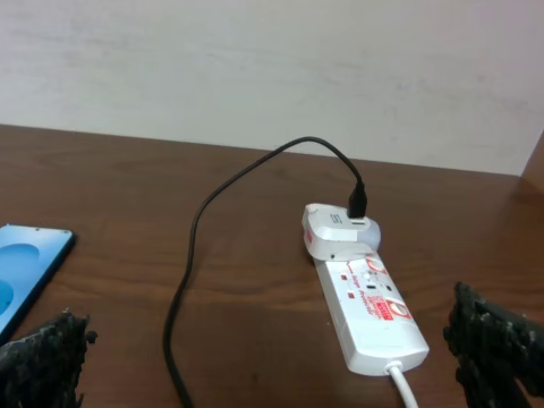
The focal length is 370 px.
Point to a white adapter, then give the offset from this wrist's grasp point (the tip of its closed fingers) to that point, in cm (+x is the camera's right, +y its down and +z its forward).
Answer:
[340, 227], offset (6.9, -1.3, 25.5)

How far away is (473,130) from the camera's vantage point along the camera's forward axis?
641 mm

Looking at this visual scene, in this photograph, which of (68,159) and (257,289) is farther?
(68,159)

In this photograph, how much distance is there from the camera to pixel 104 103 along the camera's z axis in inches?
21.58

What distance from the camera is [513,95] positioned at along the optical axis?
616mm

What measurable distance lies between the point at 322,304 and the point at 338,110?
367 millimetres

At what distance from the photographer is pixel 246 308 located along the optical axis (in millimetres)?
305

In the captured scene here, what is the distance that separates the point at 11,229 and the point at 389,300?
34.6cm

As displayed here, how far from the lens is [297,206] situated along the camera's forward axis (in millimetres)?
454

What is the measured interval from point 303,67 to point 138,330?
0.439 metres

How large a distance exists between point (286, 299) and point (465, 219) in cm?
30.9

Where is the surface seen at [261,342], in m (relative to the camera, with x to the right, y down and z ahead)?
(-0.008, 0.105, 0.279)

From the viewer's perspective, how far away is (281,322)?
298 millimetres

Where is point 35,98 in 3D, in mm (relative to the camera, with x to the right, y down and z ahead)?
(-356, -160, 533)

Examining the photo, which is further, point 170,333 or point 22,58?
point 22,58

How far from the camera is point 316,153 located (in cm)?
61.5

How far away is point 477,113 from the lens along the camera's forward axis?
24.63 inches

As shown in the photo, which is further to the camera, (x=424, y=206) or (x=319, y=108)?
(x=319, y=108)
